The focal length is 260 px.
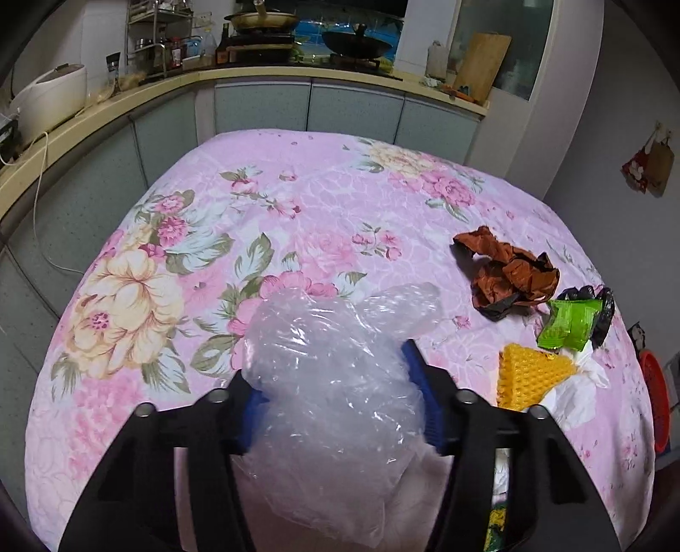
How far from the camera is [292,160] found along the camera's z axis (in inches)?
10.80

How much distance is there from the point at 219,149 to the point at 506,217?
15.19 inches

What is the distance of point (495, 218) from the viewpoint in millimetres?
286

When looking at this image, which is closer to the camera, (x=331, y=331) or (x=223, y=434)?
(x=223, y=434)

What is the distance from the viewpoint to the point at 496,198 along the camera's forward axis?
32.2 centimetres

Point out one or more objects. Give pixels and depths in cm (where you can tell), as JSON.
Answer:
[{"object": "crinkled brown wrapper", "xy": [507, 272], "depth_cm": 16.4}, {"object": "green packet", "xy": [571, 325]}, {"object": "crumpled clear plastic bag", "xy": [335, 381]}, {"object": "flowered pink tablecloth", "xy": [297, 204], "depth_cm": 22.6}]

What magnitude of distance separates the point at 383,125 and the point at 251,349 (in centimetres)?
103.9

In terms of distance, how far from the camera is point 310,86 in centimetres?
75.1

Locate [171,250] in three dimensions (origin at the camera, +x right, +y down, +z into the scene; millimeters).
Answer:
(-130, -24, 172)

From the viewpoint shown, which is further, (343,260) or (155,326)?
(343,260)

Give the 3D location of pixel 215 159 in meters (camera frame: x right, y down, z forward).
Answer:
(-0.144, -0.142, 0.256)

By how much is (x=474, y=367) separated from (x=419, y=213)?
165 millimetres

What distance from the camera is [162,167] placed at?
583 mm

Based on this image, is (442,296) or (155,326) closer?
(155,326)

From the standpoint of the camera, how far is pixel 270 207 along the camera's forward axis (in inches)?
8.55

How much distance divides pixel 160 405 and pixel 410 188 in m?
0.310

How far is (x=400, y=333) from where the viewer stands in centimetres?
15.3

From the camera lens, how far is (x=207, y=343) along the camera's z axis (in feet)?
0.443
